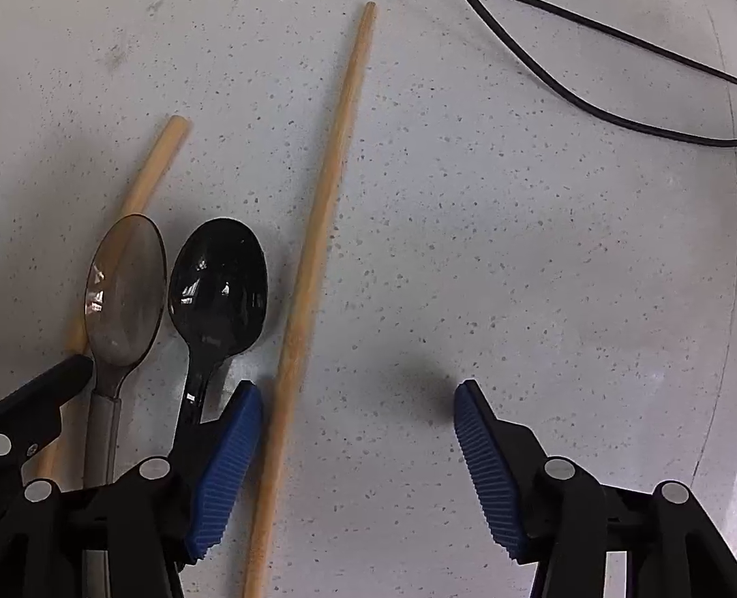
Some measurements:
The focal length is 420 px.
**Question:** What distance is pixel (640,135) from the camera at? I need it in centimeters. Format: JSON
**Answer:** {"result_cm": 14.1}

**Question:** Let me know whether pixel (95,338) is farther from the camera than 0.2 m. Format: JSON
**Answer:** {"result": false}

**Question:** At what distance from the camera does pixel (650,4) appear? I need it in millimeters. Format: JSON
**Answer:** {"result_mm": 150}

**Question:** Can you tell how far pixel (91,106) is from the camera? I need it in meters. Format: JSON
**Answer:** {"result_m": 0.135}

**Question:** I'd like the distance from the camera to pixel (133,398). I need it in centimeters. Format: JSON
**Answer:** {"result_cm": 12.5}

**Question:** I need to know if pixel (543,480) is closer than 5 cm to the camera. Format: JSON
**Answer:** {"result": false}

